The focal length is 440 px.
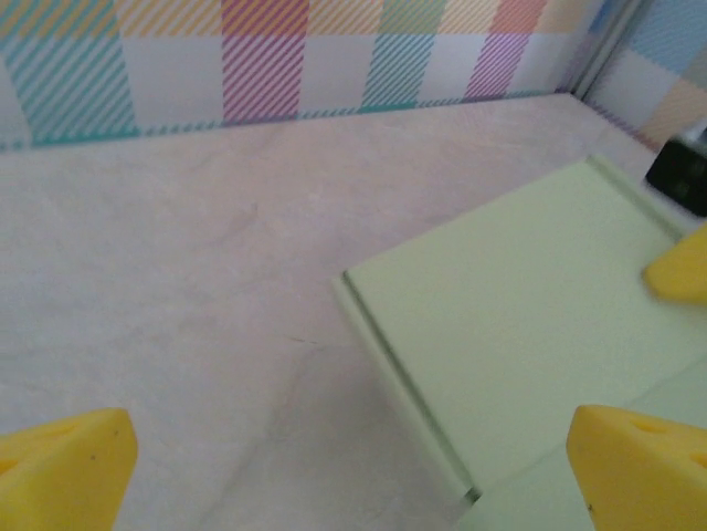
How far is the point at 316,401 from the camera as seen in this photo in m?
0.27

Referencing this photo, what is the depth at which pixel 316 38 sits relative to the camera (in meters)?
0.45

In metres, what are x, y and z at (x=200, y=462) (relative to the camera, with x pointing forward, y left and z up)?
(0.232, 0.079, -0.106)

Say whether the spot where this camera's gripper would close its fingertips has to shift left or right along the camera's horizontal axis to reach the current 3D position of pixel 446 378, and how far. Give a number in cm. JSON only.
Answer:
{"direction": "right", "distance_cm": 3.7}

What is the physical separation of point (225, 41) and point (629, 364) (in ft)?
1.36

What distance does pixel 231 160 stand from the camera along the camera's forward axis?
0.41 m

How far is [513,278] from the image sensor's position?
187 millimetres

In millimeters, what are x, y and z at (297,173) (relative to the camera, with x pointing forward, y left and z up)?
(416, 47, 90)

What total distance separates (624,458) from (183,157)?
15.84 inches

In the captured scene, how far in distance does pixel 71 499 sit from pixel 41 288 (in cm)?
26.0

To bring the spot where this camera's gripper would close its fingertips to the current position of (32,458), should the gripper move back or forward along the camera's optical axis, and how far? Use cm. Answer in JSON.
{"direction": "back", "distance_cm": 2.4}

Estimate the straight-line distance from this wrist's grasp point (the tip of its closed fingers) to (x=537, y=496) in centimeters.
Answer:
9.5

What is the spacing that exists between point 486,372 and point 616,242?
8.9 centimetres

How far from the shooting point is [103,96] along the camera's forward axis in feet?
1.28

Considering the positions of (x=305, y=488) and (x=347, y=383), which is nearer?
(x=305, y=488)

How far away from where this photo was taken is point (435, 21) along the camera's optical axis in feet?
1.66

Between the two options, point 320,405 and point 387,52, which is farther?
point 387,52

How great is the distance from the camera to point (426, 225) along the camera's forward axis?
1.320ft

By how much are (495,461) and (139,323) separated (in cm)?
22.9

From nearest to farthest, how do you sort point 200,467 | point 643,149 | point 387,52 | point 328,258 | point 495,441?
point 495,441 < point 200,467 < point 328,258 < point 387,52 < point 643,149

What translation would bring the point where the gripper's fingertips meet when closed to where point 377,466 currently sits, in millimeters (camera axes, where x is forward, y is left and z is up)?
(156, -17, -80)

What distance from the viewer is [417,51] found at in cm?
52.4

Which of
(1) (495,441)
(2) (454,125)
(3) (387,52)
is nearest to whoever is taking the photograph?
(1) (495,441)

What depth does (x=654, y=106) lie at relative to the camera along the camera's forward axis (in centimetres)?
65.0

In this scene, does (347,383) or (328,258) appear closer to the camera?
(347,383)

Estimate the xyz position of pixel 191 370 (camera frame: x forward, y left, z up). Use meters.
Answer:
(0.266, 0.096, -0.063)

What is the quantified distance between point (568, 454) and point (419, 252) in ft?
0.37
